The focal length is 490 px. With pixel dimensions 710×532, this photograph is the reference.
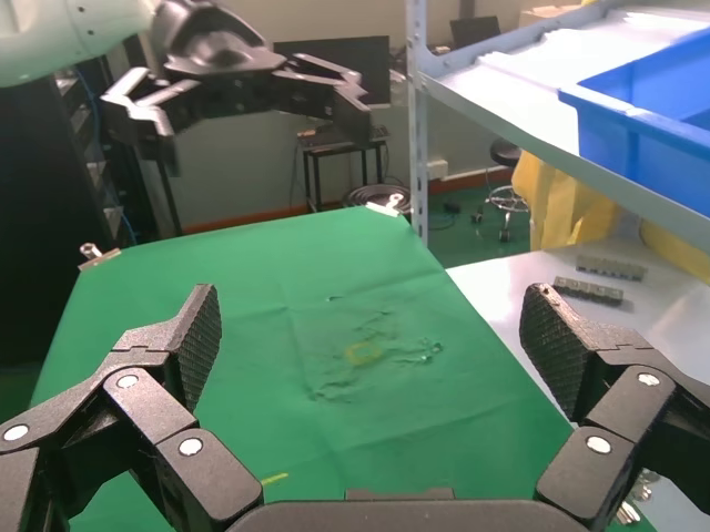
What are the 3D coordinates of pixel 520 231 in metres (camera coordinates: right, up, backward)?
(0.630, 0.133, -1.851)

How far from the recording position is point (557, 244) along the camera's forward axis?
32.72 inches

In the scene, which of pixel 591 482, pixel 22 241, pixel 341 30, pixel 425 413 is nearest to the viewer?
pixel 591 482

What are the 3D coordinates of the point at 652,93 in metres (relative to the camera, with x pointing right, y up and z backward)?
(0.243, 0.141, -0.398)

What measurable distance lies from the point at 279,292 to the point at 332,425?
0.24 m

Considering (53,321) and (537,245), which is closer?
(537,245)

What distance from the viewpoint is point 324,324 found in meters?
0.62

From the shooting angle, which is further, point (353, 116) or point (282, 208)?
point (282, 208)

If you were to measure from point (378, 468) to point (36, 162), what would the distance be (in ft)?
4.19

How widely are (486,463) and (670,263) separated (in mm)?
503

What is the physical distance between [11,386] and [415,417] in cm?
163.9

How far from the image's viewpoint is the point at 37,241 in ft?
4.50

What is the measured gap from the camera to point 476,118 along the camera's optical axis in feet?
1.84

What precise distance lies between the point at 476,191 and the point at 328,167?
649 millimetres

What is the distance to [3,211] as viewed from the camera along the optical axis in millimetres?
1309

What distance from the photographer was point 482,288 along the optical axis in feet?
2.38

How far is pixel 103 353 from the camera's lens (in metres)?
0.61

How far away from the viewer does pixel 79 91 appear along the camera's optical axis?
142.8 cm

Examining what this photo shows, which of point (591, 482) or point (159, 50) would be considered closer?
point (591, 482)

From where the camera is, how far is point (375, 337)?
23.49 inches

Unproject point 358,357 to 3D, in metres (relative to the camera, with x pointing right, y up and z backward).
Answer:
(0.004, -0.108, -0.570)

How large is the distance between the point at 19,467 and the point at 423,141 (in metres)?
0.69

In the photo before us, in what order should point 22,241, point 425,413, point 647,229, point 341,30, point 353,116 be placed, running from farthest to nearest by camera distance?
point 341,30 → point 22,241 → point 647,229 → point 425,413 → point 353,116
